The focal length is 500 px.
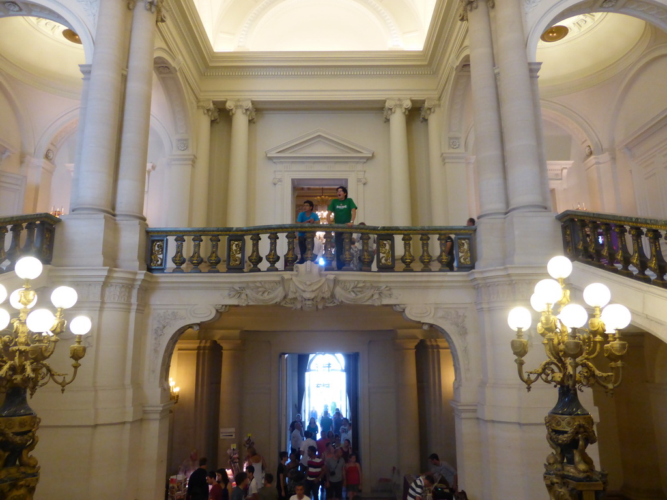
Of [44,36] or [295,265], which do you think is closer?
[295,265]

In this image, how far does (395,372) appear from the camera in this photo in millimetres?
12297

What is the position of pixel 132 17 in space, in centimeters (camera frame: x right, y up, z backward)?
(-350, 405, -878)

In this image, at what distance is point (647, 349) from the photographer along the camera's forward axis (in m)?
9.36

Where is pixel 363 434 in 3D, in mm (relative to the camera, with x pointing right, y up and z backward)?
(716, -4463, -12180)

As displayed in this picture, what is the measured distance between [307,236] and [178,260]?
2075mm

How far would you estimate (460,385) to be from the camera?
25.0 feet

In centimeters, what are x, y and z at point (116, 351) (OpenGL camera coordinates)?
(-312, -147, -726)

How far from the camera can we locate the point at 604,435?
1031 cm

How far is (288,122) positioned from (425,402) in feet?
26.5

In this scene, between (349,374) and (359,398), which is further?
(349,374)

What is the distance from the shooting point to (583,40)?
506 inches

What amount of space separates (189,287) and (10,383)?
366 cm

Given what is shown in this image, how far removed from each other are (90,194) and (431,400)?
835 cm

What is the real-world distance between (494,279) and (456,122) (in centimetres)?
639

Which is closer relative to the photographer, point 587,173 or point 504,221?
point 504,221

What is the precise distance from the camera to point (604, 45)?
12.6 metres

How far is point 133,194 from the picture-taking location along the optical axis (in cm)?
802

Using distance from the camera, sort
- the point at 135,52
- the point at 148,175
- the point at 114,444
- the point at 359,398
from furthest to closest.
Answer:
the point at 148,175 → the point at 359,398 → the point at 135,52 → the point at 114,444

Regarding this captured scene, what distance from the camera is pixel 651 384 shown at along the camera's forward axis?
30.9 feet

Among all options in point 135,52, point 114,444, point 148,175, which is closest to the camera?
point 114,444

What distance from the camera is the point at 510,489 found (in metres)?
6.82

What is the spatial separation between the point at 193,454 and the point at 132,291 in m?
4.01
